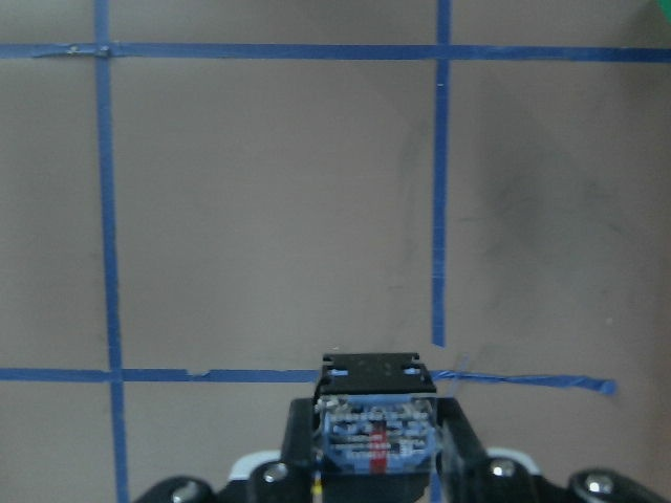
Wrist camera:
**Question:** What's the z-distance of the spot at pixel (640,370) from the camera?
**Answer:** Approx. 36.7 cm.

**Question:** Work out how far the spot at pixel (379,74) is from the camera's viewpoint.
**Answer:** Approx. 34.4 cm.

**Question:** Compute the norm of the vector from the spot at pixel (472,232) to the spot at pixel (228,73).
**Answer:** Approx. 20.9 cm.

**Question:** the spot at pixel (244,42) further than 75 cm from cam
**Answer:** No.

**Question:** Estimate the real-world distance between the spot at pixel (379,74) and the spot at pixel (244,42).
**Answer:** Approx. 9.7 cm.

